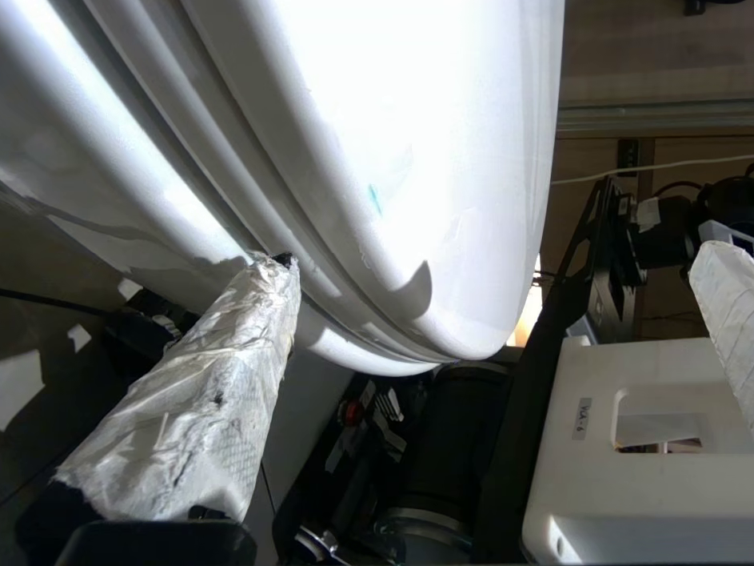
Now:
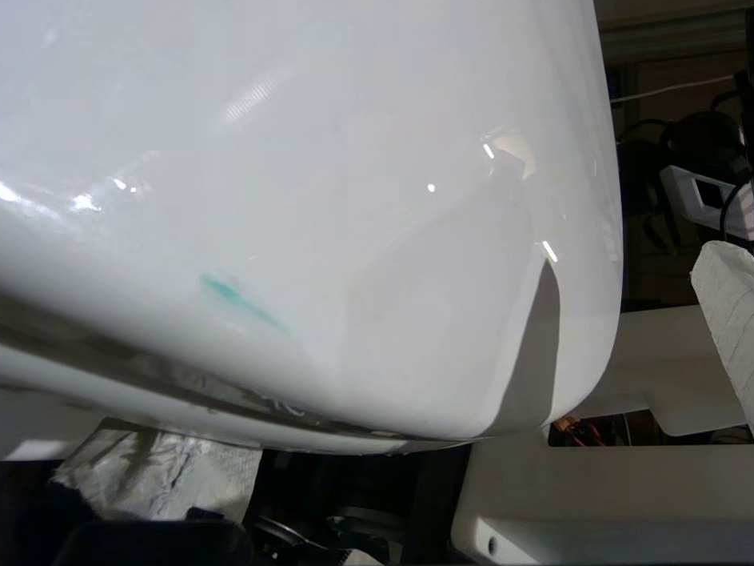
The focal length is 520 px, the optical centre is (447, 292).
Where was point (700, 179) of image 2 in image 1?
[736, 235]
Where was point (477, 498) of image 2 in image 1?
[548, 497]
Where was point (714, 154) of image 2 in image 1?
[750, 213]
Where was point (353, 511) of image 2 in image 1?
[408, 512]
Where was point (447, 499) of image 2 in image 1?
[515, 498]
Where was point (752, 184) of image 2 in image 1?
out of view
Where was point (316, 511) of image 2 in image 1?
[347, 523]
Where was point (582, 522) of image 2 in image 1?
[654, 521]
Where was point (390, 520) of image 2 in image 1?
[445, 524]
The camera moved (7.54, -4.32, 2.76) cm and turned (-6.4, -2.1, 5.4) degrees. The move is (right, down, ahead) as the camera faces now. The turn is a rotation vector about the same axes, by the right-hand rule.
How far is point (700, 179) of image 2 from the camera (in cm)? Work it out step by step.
Same point in image 1: (736, 235)
Lens distortion: small
Without the rotation = (736, 235) rotated by (6.4, 2.1, -5.4) degrees = (758, 144)
Parallax in x = 758 - 700 = 58 px
Pixels from centre = 758 - 447 = 311 px
Depth = (focal length * move right - pixels from centre * move ahead) / parallax = (520 * 7.54 - 311 * 2.76) / 58 = (3920.8 - 858.36) / 58 = 3062.44 / 58 = 52.8 cm
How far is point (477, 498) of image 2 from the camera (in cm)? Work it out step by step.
Same point in image 1: (548, 497)
Lens distortion: small
Without the rotation = (548, 497) rotated by (6.4, 2.1, -5.4) degrees = (580, 423)
Parallax in x = 580 - 477 = 103 px
Pixels from centre = 580 - 447 = 133 px
Depth = (focal length * move right - pixels from centre * move ahead) / parallax = (520 * 7.54 - 133 * 2.76) / 103 = (3920.8 - 367.08) / 103 = 3553.72 / 103 = 34.5 cm
